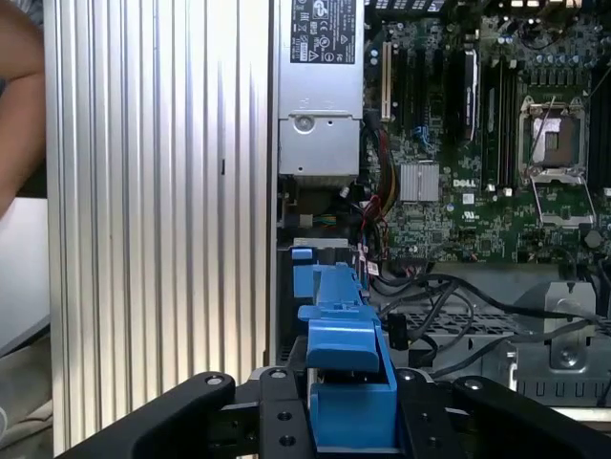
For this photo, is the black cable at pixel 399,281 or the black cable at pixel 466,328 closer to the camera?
The black cable at pixel 466,328 sits closer.
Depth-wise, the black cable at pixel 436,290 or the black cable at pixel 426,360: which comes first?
The black cable at pixel 426,360 is closest.
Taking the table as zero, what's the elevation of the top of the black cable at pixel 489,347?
It reaches 130 millimeters.
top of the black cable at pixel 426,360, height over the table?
It reaches 96 millimeters.
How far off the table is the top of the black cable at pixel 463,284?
It reaches 106 millimeters.
